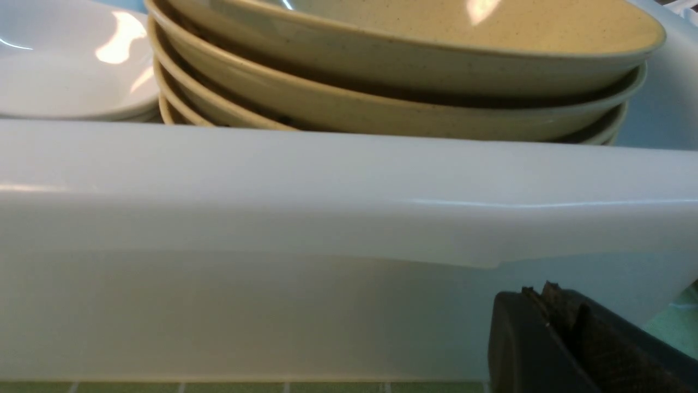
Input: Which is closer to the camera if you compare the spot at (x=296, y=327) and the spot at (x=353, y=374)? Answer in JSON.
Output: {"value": "spot at (x=296, y=327)"}
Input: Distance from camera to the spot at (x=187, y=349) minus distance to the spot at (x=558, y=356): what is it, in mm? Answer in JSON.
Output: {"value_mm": 112}
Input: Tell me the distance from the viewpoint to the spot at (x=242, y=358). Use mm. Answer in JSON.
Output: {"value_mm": 208}
